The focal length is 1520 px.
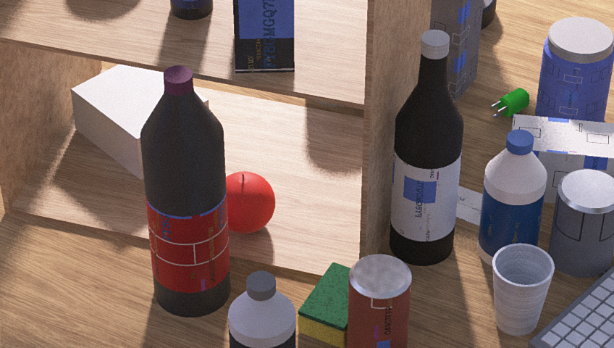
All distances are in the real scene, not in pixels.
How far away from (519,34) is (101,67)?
1.909 feet

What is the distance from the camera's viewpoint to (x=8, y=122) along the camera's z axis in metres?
1.788

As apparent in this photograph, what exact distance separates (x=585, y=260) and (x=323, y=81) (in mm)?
384

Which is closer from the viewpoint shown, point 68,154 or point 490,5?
point 68,154

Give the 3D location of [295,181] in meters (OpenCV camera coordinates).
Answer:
(-0.015, 0.009, 1.879)

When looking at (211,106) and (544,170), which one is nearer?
(544,170)

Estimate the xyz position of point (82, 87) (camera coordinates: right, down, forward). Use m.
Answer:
(-0.282, -0.109, 1.914)

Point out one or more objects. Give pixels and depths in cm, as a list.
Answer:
- jar [575,70]: 187.6 cm

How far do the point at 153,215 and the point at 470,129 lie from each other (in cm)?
51.3

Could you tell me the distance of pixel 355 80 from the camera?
160.4 centimetres

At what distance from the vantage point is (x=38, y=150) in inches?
74.43

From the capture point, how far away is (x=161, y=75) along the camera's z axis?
1.933m

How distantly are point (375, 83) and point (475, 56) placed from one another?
470 millimetres

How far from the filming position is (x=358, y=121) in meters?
1.968

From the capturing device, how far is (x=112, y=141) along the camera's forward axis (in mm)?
1889

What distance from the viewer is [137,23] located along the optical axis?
1682 millimetres

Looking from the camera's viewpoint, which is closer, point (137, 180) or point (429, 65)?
point (429, 65)

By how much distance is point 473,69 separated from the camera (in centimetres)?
202.5
